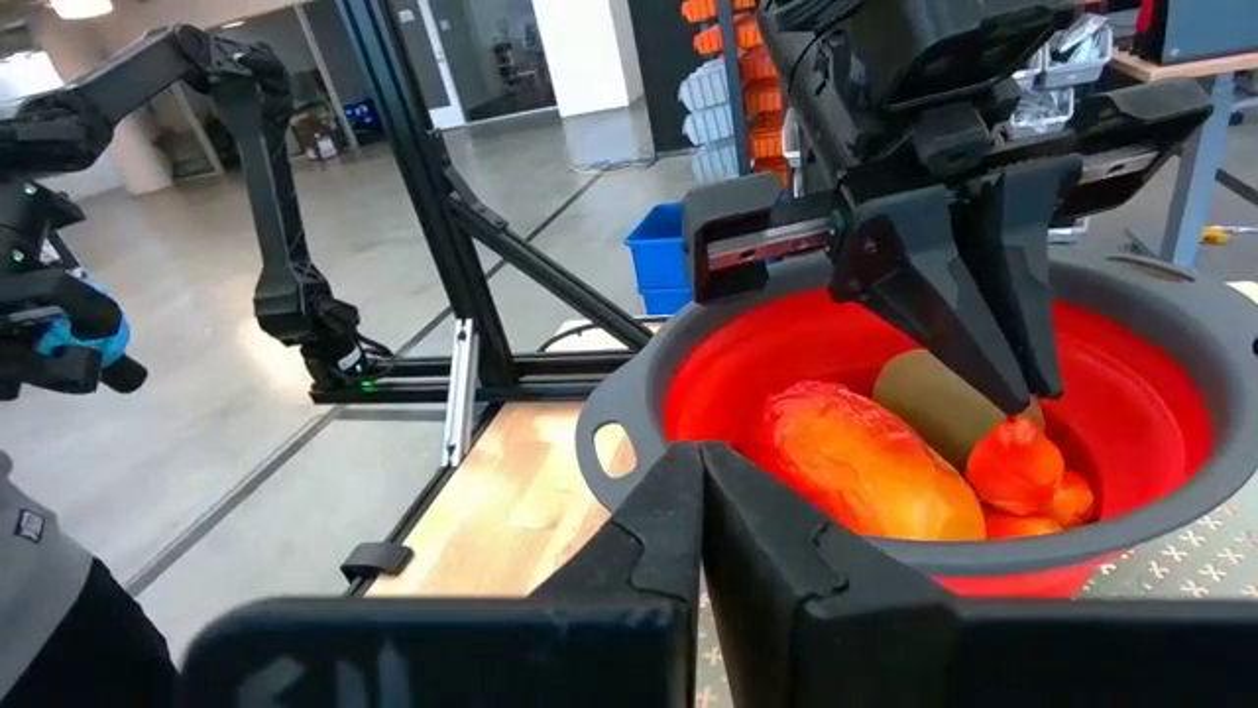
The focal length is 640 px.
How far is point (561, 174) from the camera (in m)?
4.77
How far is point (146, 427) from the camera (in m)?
2.78
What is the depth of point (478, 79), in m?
5.63
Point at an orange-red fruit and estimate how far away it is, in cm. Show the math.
Pixel: (1015, 465)
Endpoints: (986, 500), (1047, 439)
Size in the image = √((1047 − 986)² + (500 − 439)²) = 86 px
Actual size ≈ 3.0 cm
Distance = focal length × actual size ÷ size in the image = 640 × 3.0 ÷ 86 = 22.3 cm
